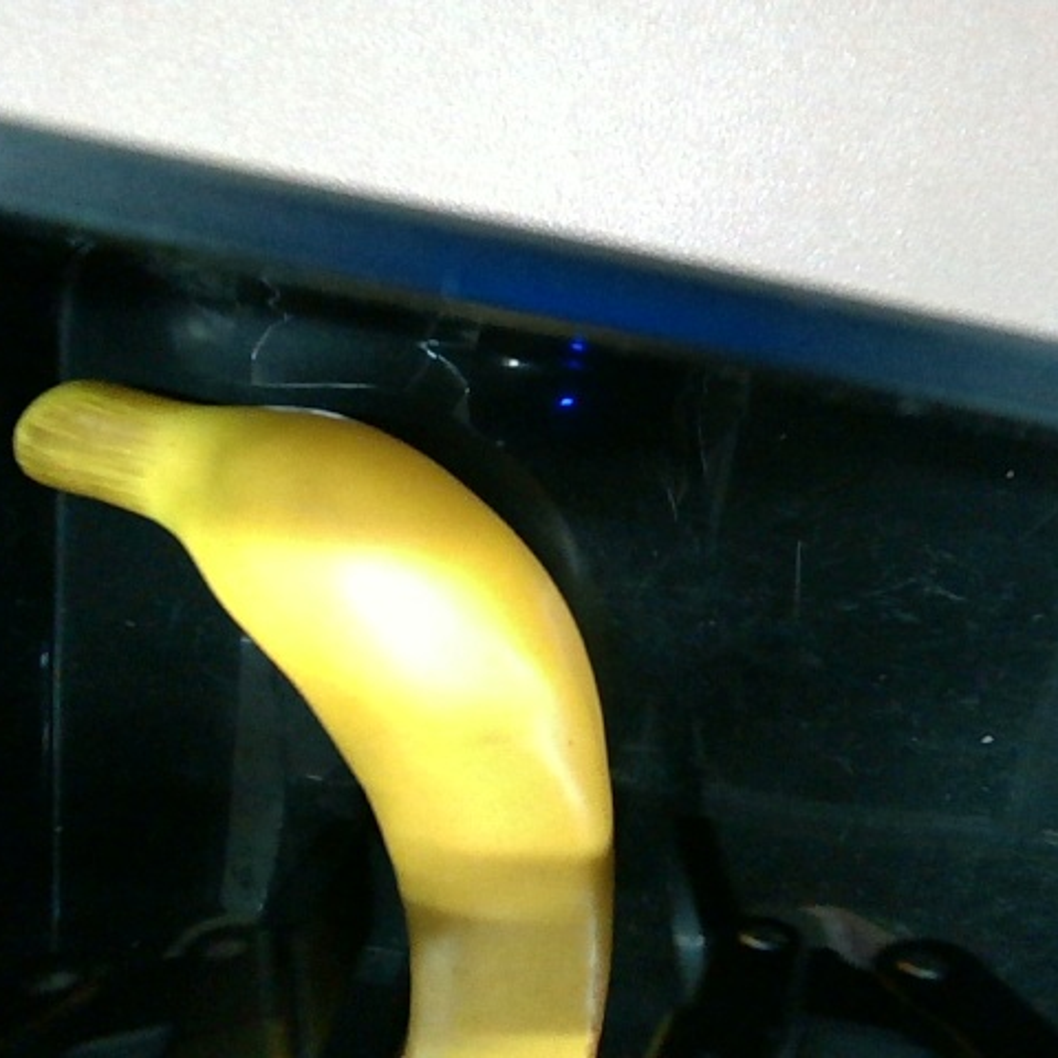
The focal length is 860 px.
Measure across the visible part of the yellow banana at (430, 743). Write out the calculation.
Actual size ≈ 10.9 cm
Edge pixels: (209, 406), (603, 1007)
Apparent size = √((603 − 209)² + (1007 − 406)²) = 719 px
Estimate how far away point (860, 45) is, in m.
0.124
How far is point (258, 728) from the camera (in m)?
0.159
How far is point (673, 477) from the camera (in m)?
0.144
